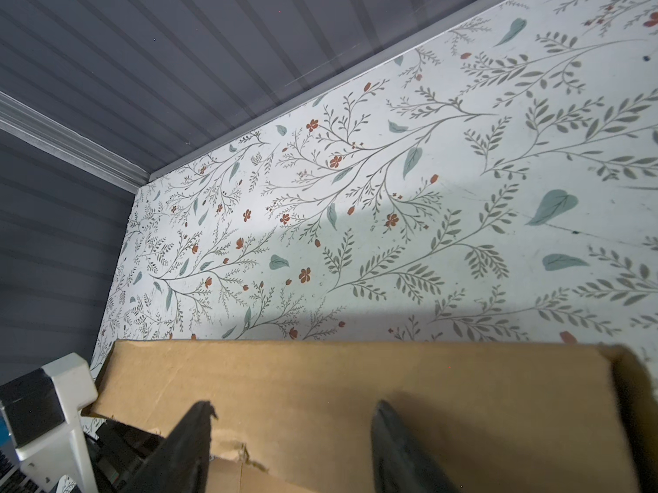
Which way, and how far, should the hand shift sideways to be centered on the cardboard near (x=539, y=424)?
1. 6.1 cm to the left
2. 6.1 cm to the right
2
